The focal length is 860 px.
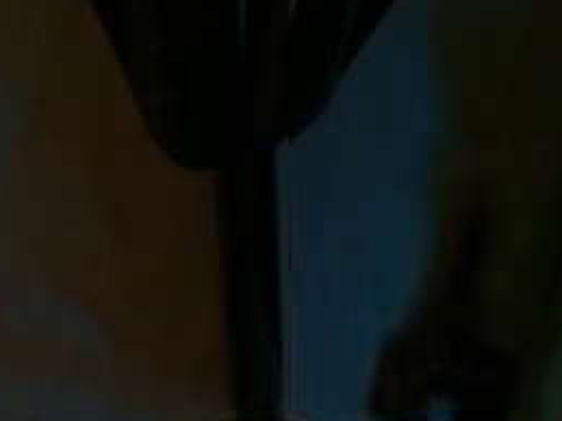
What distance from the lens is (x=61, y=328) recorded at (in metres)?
0.15

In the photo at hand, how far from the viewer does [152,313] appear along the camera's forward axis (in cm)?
15.5

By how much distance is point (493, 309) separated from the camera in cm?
17.7

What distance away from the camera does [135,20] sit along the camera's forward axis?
0.258 ft

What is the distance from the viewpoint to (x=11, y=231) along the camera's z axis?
0.15 meters

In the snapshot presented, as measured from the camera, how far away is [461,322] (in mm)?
174

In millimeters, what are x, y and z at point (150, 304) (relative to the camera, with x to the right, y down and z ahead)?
(-24, 17, 155)

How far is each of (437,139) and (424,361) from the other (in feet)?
0.15

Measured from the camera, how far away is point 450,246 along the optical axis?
7.00 inches

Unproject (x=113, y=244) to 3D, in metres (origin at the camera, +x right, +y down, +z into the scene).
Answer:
(-0.031, 0.006, 0.156)

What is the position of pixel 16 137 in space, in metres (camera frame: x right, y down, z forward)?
(-0.049, -0.014, 0.156)

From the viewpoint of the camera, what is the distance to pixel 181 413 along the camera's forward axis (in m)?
0.15

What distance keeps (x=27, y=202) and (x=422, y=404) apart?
83mm

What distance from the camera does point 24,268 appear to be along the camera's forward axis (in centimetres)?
14.9
